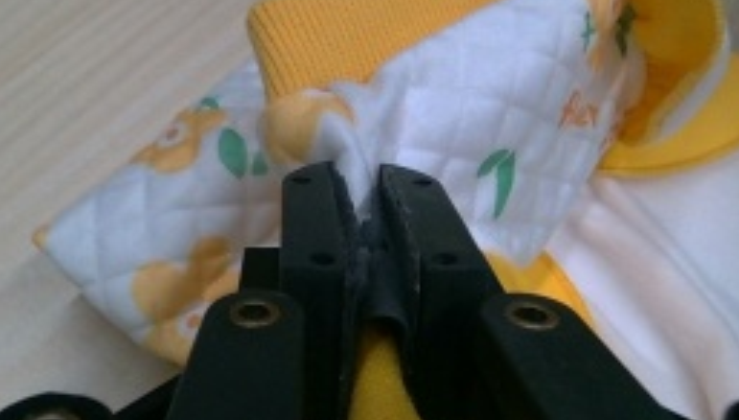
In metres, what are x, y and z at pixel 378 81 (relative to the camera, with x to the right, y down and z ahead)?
(0.001, -0.021, 0.104)

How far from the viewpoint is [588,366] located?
6.5 cm

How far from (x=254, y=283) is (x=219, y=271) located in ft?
0.142

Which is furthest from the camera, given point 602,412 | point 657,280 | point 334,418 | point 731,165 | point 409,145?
point 731,165

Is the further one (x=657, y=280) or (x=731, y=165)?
(x=731, y=165)

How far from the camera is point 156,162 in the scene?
132mm

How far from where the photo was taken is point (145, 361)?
15.0 cm

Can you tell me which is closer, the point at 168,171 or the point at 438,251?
the point at 438,251

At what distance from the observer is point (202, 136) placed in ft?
0.437

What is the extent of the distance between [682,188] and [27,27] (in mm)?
221

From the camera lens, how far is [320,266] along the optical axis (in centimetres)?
7.9

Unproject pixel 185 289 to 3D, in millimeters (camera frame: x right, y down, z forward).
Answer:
(-37, 16, 122)

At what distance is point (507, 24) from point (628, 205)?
11.0 centimetres

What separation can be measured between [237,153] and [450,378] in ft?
0.226

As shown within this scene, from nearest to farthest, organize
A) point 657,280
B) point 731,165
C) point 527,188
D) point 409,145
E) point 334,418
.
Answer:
point 334,418
point 409,145
point 527,188
point 657,280
point 731,165

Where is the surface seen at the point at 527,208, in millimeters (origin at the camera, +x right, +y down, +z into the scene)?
(32, 0, 131)

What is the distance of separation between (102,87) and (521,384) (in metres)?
0.167

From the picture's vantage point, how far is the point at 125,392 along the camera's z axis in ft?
0.479

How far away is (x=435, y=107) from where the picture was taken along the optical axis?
0.105 m

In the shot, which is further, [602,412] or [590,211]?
[590,211]

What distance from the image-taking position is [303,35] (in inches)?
4.14

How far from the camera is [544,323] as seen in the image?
2.87 inches
